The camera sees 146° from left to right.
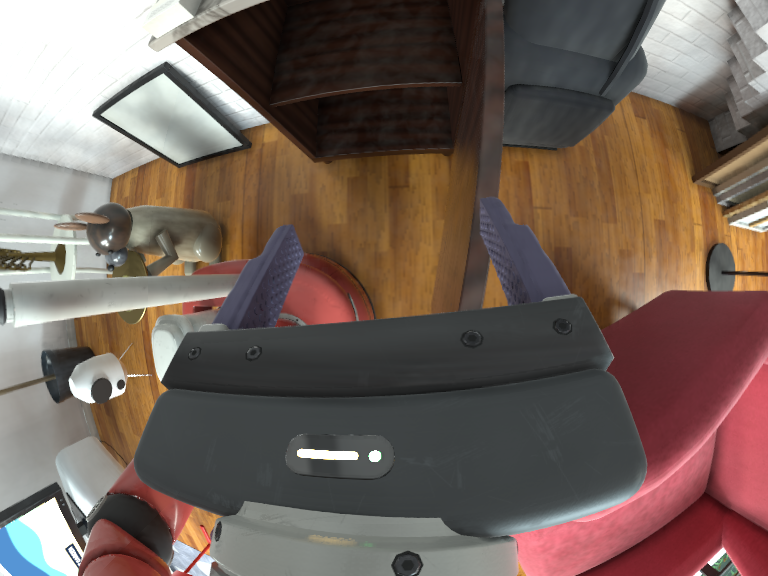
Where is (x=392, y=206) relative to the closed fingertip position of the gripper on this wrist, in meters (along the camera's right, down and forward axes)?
(0.025, -0.221, 0.758)

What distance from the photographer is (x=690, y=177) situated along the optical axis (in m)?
0.718

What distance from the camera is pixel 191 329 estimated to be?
22.27 inches

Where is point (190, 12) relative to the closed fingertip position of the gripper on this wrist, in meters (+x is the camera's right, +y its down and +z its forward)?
(-0.235, -0.302, 0.048)

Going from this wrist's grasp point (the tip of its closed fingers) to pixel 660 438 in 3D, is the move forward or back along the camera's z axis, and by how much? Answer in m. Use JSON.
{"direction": "forward", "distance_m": 0.085}

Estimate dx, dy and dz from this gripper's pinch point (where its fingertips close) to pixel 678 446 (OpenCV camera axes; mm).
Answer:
(379, 236, 63)

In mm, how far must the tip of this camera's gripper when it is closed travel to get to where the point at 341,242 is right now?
807

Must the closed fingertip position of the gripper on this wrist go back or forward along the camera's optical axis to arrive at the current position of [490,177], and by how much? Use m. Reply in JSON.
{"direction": "forward", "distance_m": 0.057}

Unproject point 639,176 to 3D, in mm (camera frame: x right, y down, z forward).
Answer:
(939, -410, 769)

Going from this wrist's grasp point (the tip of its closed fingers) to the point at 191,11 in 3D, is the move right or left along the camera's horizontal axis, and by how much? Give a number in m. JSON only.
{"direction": "left", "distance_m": 0.235}

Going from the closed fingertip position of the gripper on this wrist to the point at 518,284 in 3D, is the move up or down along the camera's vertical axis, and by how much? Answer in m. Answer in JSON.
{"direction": "down", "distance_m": 0.030}

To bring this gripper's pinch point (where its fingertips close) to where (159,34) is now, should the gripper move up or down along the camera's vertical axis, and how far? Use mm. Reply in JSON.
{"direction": "up", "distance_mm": 300}

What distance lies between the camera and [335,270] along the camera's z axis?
804mm

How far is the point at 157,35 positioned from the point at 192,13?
0.064 meters

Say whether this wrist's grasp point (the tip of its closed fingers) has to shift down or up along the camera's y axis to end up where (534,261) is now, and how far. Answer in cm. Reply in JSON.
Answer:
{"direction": "down", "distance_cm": 2.2}

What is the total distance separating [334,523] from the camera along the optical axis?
3.2 cm

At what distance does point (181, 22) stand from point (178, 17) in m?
0.011

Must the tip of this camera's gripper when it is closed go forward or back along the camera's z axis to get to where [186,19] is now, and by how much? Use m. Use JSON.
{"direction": "forward", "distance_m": 0.056}

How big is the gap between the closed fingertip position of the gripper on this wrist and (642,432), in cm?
41.5
